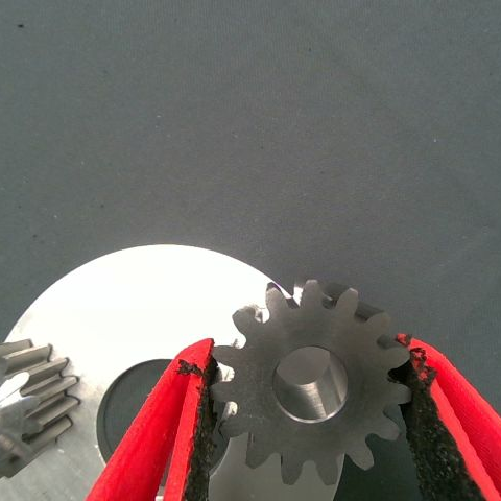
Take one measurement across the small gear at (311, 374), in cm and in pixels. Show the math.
Actual size ≈ 3.6 cm
Edges: (311, 281), (311, 459)
Size in the image = 459 - 281 = 178 px
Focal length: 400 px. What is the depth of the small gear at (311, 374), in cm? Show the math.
Depth = focal length · actual size / size in the image = 400 · 3.6 / 178 = 8.1 cm
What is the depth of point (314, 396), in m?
0.09
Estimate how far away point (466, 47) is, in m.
0.17
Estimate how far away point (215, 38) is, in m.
0.17
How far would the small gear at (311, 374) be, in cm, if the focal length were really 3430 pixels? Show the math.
Depth = focal length · actual size / size in the image = 3430 · 3.6 / 178 = 69.4 cm
